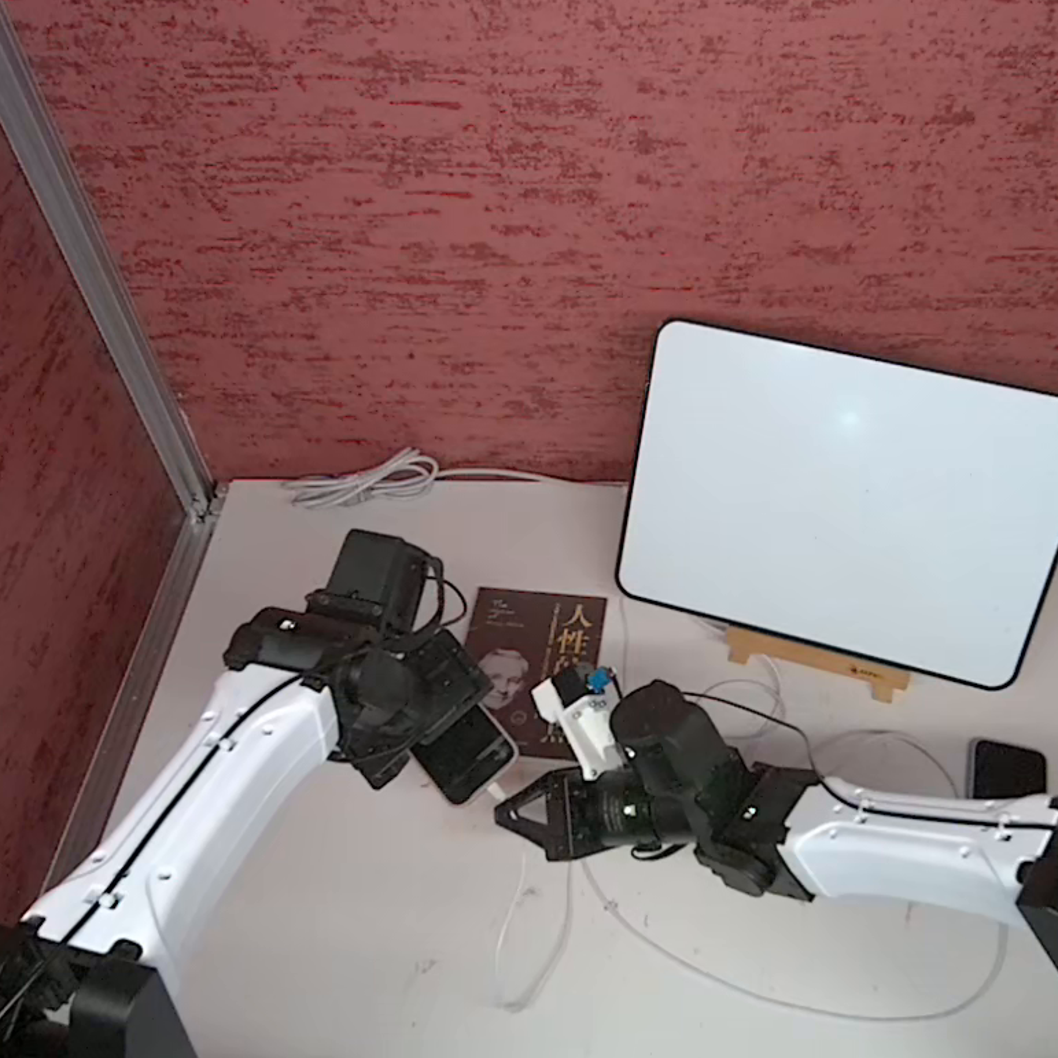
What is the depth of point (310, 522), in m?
1.20
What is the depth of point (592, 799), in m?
0.75
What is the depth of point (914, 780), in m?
0.99
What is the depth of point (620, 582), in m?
1.06
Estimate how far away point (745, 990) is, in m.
0.86
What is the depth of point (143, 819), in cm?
47.6
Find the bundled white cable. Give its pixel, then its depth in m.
(401, 474), 1.218 m
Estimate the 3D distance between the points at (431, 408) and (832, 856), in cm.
76.6
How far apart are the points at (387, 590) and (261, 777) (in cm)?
17.9
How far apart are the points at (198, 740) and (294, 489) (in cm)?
72.8
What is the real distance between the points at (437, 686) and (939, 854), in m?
0.38
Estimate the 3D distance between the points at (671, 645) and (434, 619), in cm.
40.3
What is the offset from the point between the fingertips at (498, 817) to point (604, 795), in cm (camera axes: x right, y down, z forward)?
8.9, -3.4, -7.4
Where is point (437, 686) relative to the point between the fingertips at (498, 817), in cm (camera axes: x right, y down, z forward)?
-3.8, -11.5, -6.8
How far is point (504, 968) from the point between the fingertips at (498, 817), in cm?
14.7
